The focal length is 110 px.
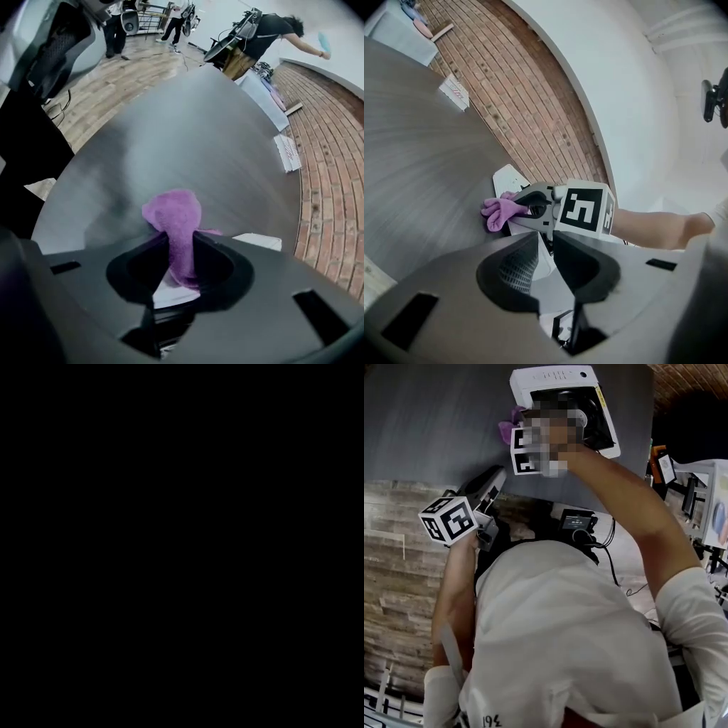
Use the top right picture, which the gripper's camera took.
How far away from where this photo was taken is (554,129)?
76.4cm

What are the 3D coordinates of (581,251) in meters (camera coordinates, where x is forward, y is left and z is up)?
(0.069, -0.026, -0.051)

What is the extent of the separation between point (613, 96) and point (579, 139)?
1.441ft

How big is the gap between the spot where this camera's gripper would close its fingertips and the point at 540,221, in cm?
8.4

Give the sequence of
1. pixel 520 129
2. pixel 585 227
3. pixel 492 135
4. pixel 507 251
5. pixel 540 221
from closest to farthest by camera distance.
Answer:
pixel 507 251, pixel 585 227, pixel 540 221, pixel 492 135, pixel 520 129

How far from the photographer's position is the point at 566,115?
735 millimetres

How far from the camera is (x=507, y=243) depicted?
7.9cm

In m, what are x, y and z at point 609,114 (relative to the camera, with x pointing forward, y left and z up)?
(0.656, -0.476, 0.503)

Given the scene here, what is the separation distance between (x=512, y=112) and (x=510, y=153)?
11.45 inches

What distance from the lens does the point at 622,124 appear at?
706 millimetres

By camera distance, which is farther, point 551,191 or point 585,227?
point 551,191

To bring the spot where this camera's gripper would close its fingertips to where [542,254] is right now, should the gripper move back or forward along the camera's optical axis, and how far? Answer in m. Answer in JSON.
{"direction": "forward", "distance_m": 0.089}

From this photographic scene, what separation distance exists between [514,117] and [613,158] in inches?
33.48

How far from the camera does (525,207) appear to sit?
0.242 meters

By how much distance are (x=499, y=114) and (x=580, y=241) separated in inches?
32.79

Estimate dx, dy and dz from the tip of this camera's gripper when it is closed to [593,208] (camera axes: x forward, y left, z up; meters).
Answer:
(0.011, -0.051, 0.019)

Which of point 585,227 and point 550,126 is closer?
point 585,227

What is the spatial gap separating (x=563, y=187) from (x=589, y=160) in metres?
0.875

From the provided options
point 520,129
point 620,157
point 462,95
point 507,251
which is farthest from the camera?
point 620,157

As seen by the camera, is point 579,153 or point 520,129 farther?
point 579,153

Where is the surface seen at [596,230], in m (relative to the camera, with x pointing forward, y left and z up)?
(0.108, -0.056, -0.054)

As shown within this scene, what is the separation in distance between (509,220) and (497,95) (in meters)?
0.802

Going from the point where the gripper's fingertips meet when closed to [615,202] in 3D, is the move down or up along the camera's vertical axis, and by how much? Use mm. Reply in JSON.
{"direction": "down", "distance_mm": 193}

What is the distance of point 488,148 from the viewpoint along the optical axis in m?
0.474

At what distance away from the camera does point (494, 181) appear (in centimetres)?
33.8

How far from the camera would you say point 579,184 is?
149 millimetres

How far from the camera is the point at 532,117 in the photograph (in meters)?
0.694
